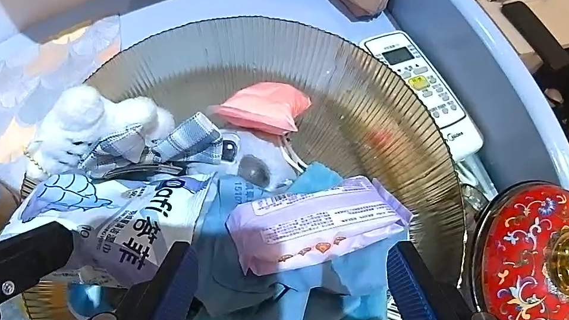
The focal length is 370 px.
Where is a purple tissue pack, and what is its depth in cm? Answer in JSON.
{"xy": [316, 223], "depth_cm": 16.8}
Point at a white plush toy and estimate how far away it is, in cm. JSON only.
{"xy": [90, 116], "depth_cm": 17.2}
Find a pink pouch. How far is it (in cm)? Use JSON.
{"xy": [265, 102], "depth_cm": 22.4}
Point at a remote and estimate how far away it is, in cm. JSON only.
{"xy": [428, 90], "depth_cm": 28.4}
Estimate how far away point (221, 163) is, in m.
0.215
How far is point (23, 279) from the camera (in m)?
0.094
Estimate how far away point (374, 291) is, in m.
0.173
